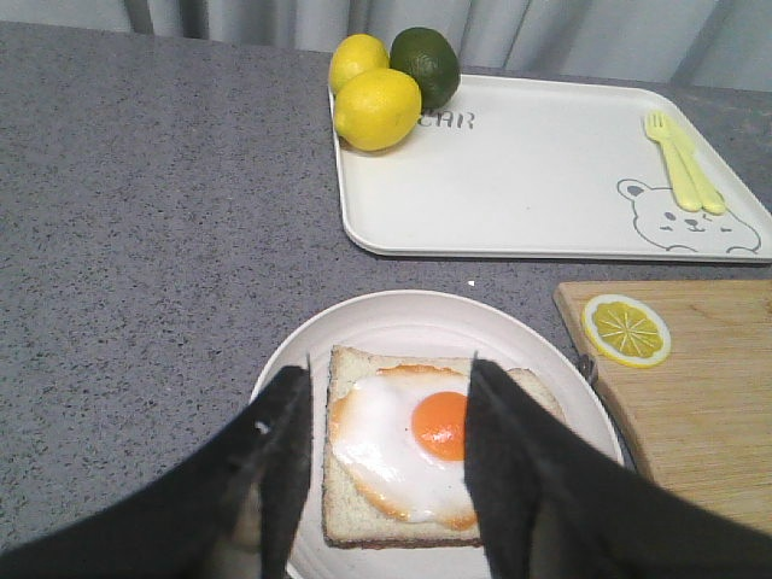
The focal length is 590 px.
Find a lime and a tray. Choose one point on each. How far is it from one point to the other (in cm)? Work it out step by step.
Lime: at (422, 53), depth ≈ 53.5 cm
Tray: at (528, 168), depth ≈ 53.4 cm
Difference in the image plane ≈ 14.1 cm
Depth difference = 53.5 - 53.4 = 0.1 cm
Distance = √(difference in the image plane² + depth difference²) = √(14.1² + 0.1²) = 14.1 cm
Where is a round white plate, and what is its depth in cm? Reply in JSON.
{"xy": [403, 322], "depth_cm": 37.6}
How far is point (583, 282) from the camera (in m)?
0.422
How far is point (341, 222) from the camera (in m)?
0.449
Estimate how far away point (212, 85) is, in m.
0.557
